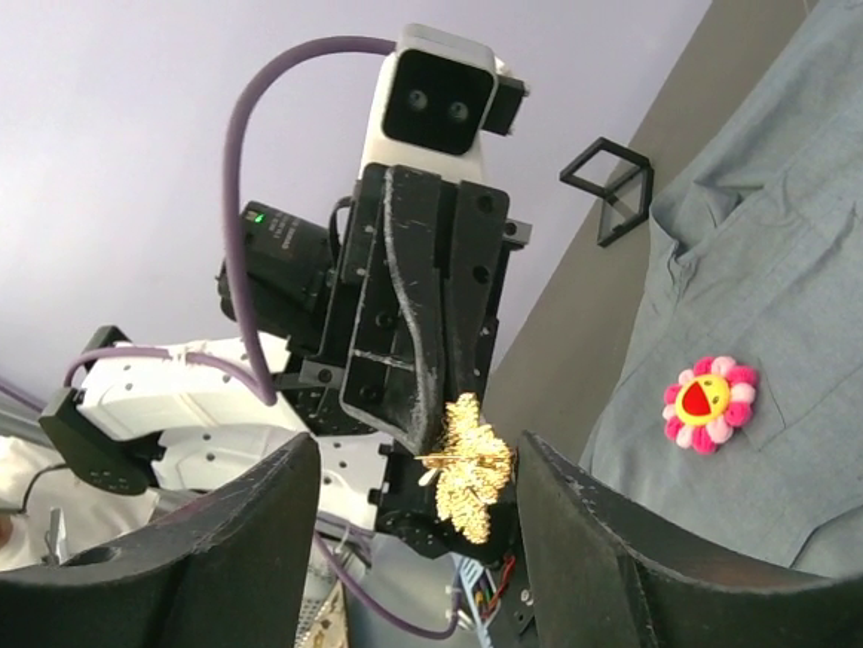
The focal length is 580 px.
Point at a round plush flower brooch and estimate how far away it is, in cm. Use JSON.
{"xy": [710, 397], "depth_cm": 39.6}
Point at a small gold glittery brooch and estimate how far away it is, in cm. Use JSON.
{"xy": [470, 471], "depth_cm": 15.2}
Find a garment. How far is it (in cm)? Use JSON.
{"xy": [777, 271], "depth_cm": 40.7}
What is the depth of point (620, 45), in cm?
71.0
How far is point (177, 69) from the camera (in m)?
0.644
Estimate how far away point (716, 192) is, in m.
0.477
